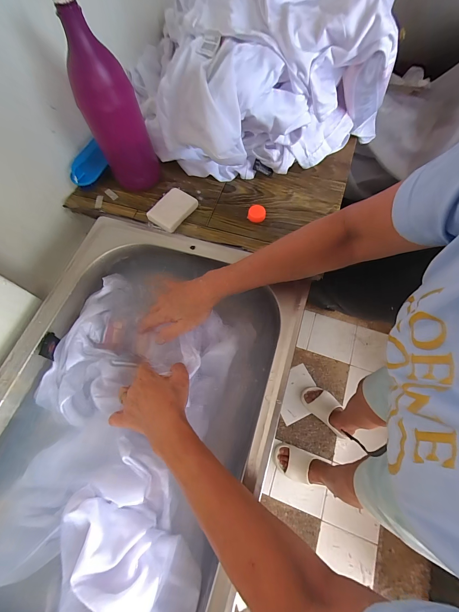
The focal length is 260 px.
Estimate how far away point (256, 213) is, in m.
0.47
